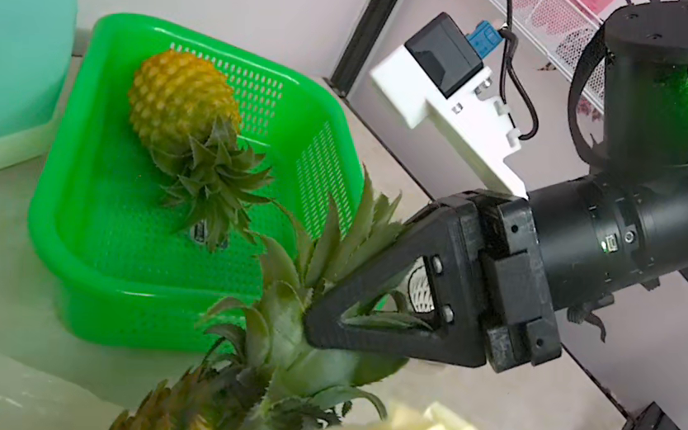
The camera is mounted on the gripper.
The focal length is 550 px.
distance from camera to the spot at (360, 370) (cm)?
26.8 cm
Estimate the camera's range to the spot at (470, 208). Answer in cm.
23.9 cm
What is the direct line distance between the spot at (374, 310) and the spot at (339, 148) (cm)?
40.4 cm
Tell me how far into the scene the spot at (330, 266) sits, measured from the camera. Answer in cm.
27.2 cm
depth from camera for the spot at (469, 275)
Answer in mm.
241 mm
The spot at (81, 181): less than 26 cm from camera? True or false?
false
